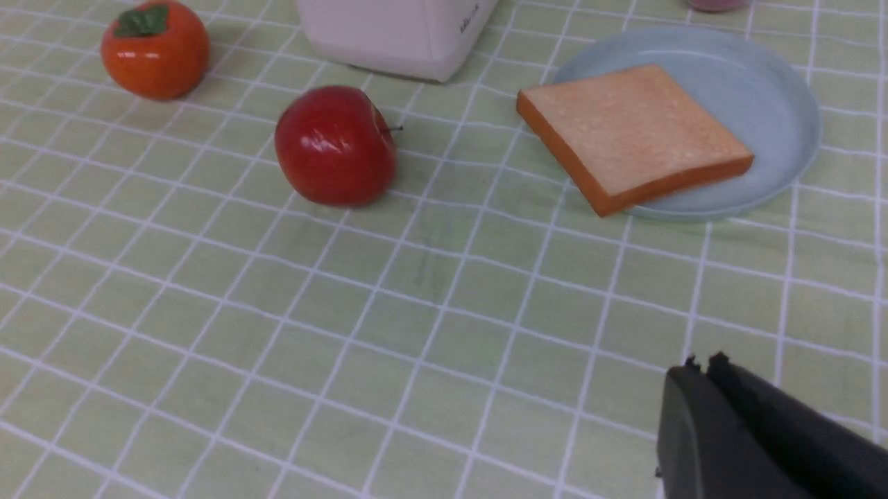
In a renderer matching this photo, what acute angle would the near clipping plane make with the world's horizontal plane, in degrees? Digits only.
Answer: 37
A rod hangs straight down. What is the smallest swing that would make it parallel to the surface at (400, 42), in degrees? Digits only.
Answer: 3
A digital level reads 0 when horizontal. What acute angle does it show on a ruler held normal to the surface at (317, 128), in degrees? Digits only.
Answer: 69
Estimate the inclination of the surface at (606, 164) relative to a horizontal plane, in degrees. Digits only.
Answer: 9
